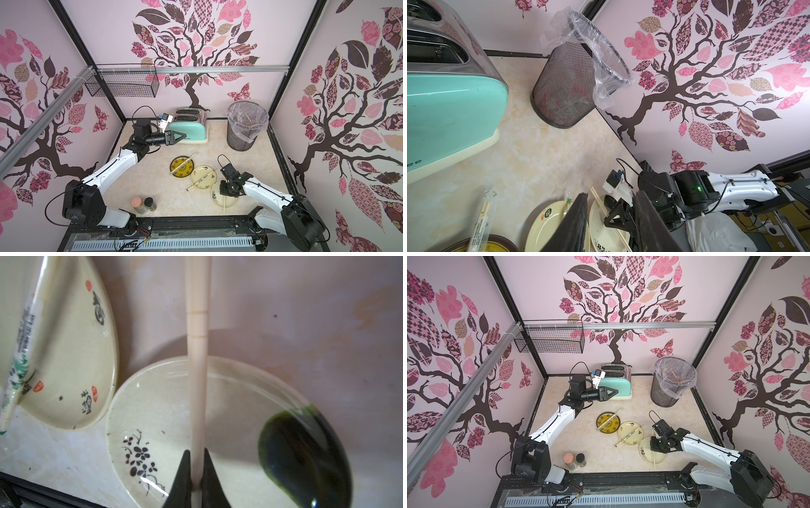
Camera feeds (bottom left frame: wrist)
In the gripper frame, the vertical correction needed to align with the cream flower-print plate at <157, 409> is 26 millimetres up.
Measured left/right from the fingertips, the cream flower-print plate at <157, 409> sits 28 millimetres to the left.
In the gripper's forward direction, the gap from the tips to the cream flower-print plate at <157, 409> measures 15 millimetres.
